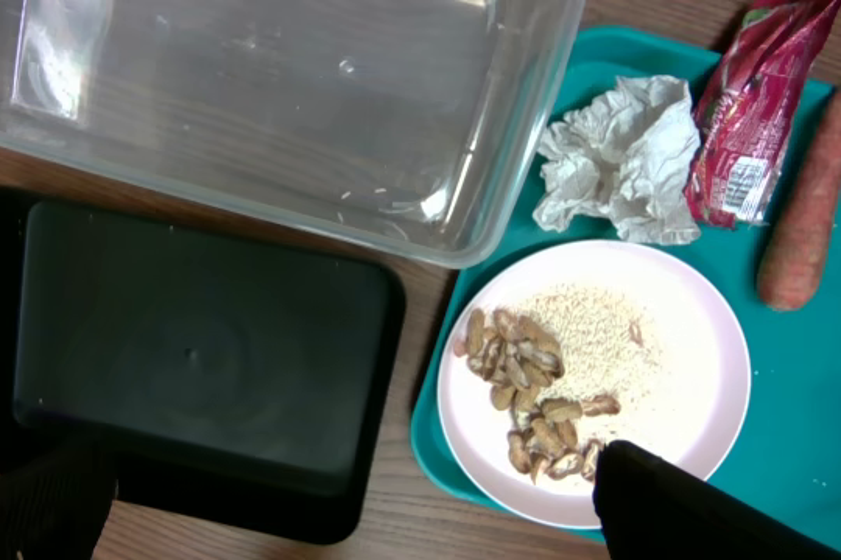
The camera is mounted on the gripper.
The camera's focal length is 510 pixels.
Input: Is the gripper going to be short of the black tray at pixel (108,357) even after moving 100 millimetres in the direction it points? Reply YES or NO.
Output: YES
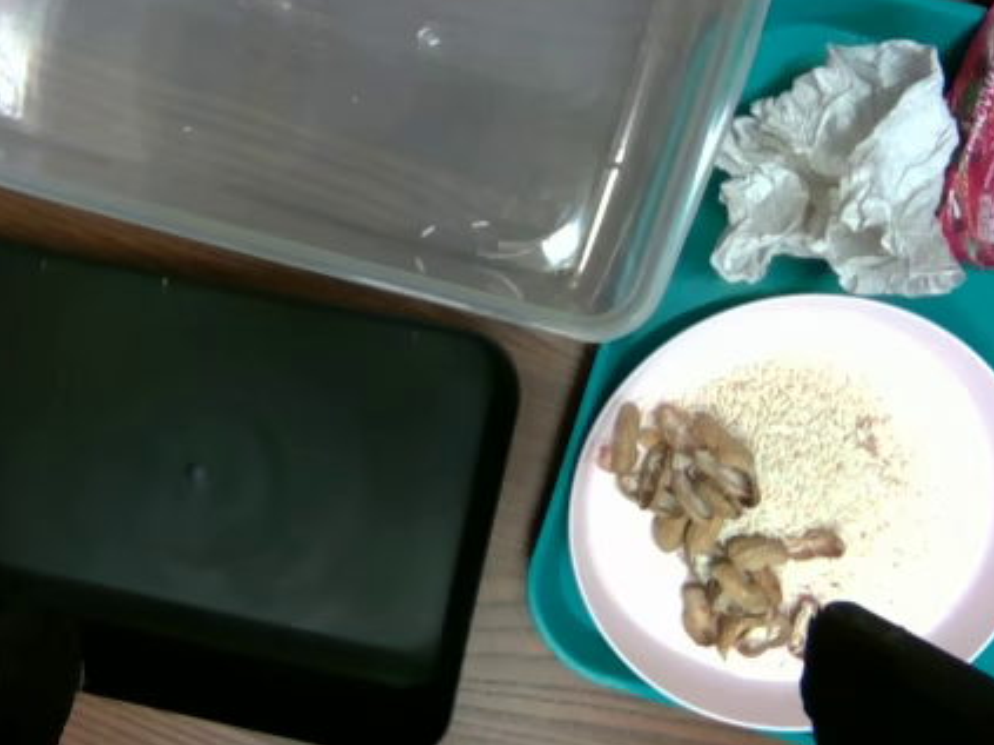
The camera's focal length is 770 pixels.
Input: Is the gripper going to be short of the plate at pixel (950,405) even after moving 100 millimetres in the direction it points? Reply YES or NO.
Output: YES
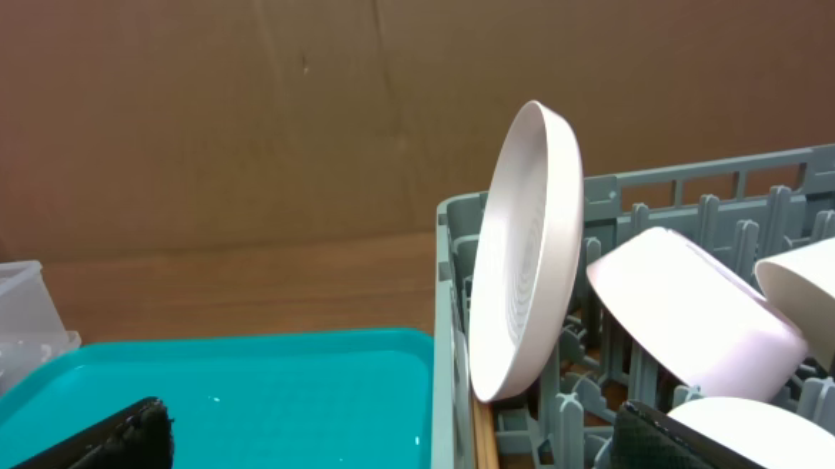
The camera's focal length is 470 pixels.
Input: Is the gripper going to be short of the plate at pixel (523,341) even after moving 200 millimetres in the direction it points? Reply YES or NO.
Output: NO
